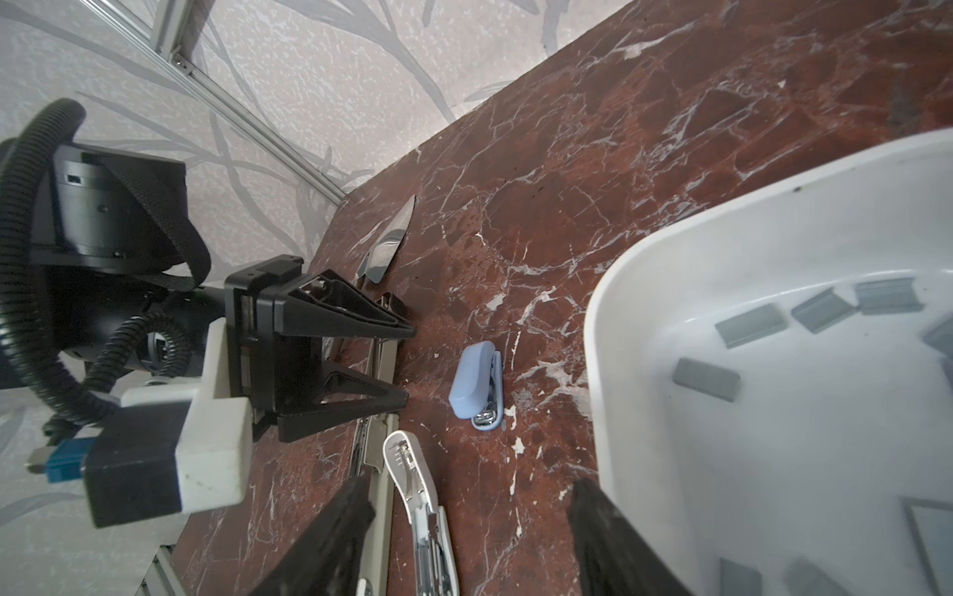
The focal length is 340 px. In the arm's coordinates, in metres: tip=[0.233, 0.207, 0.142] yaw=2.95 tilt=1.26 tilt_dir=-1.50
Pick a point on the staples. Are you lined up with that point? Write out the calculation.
Staples: pixel (707, 379)
Spot straight below the gripper: (626, 539)
Offset right in the image ≈ 0.064 m
Offset up in the image ≈ 0.060 m
Image right, in the arm's axes = (cos(yaw), sin(yaw)) = (cos(2.95), sin(2.95)) = (-0.982, 0.190)
Image up, in the arm's axes = (-sin(yaw), cos(yaw)) = (-0.190, -0.982)
Move = offset right × image right + offset up × image up = 0.064 × (-0.982, 0.190) + 0.060 × (-0.190, -0.982) = (-0.074, -0.047) m
New position = tip + move = (0.233, 0.207) + (-0.074, -0.047) = (0.159, 0.160) m
Distance to move = √((-0.074)² + (-0.047)²) = 0.088 m
Lined up (within 0.02 m)? 0.088 ≥ 0.02, so no
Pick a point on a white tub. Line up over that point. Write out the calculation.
White tub: pixel (634, 319)
Spot straight below the gripper: (626, 539)
Offset right in the image ≈ 0.046 m
Offset up in the image ≈ 0.087 m
Image right, in the arm's axes = (cos(yaw), sin(yaw)) = (cos(2.95), sin(2.95)) = (-0.982, 0.190)
Image up, in the arm's axes = (-sin(yaw), cos(yaw)) = (-0.190, -0.982)
Move = offset right × image right + offset up × image up = 0.046 × (-0.982, 0.190) + 0.087 × (-0.190, -0.982) = (-0.062, -0.077) m
New position = tip + move = (0.233, 0.207) + (-0.062, -0.077) = (0.171, 0.130) m
Distance to move = √((-0.062)² + (-0.077)²) = 0.099 m
Already lined up (within 0.02 m)? 0.099 ≥ 0.02, so no
